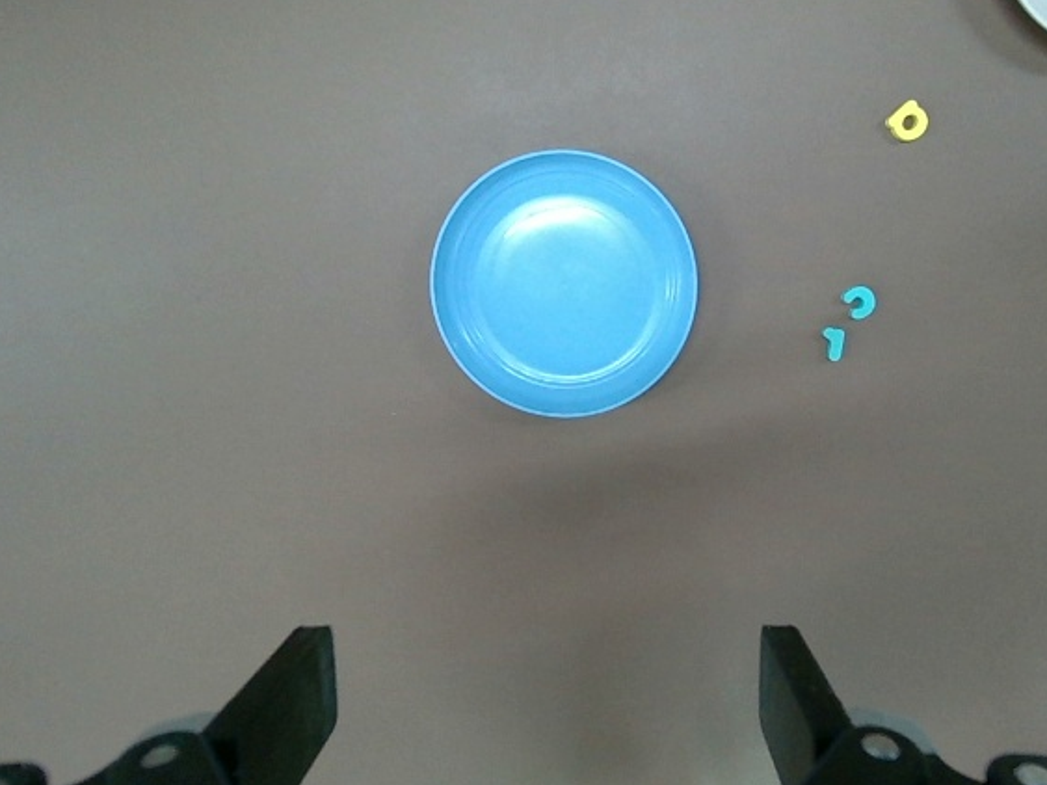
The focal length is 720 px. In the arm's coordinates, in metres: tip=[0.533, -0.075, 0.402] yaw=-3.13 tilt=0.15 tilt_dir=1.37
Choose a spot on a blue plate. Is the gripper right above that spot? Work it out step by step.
Blue plate: at (562, 259)
Spot straight below the gripper: (597, 327)
Gap right in the image ~ -0.025 m
Gap up in the image ~ 0.052 m
Image right, in the arm's axes = (cos(yaw), sin(yaw)) = (cos(-3.13), sin(-3.13)) = (-1.000, -0.012)
Image up, in the arm's axes = (-sin(yaw), cos(yaw)) = (0.012, -1.000)
Move = gap right * image right + gap up * image up = -0.025 * (-1.000, -0.012) + 0.052 * (0.012, -1.000) = (0.026, -0.052) m
Goal = tip + move = (0.533, -0.075) + (0.026, -0.052) = (0.559, -0.127) m
Length of the move = sqrt(0.026**2 + (-0.052)**2) = 0.058 m
Lined up (within 0.02 m)? 0.058 >= 0.02, so no
